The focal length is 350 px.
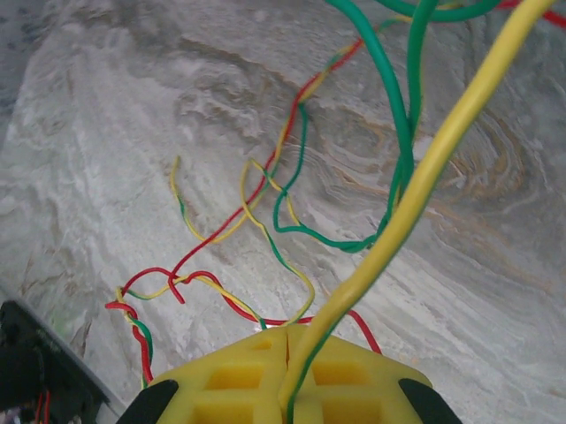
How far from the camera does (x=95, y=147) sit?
0.372 meters

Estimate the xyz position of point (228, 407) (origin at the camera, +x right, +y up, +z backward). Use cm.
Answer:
(-1.0, -3.4, -5.9)

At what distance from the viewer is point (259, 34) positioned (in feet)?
0.925

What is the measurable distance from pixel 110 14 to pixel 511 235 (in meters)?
0.441

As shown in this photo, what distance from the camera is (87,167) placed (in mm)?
374

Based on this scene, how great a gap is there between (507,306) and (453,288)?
2.8cm

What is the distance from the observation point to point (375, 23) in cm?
23.6

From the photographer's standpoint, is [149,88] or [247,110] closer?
[247,110]

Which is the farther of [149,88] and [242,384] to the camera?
[149,88]

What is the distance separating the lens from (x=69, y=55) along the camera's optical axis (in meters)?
0.413

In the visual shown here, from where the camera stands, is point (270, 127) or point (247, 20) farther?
point (247, 20)

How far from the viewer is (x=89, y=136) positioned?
1.241 ft

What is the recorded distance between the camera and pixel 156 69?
33.7 centimetres

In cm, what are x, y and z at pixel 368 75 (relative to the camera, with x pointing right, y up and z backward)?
(5.8, 9.4, -23.5)

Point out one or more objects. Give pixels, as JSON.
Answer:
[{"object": "green cable", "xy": [389, 79]}, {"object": "yellow-green cable", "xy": [416, 195]}, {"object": "red cable", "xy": [219, 229]}]

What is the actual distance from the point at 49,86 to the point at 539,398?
1.823ft

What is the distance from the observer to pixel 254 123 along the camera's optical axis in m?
0.276

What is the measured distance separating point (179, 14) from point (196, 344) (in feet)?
1.000
